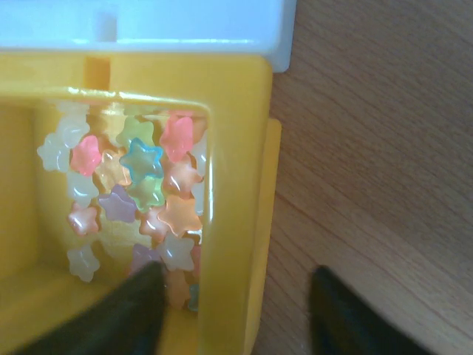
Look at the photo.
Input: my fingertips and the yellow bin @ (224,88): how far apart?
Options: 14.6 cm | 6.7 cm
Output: 6.7 cm
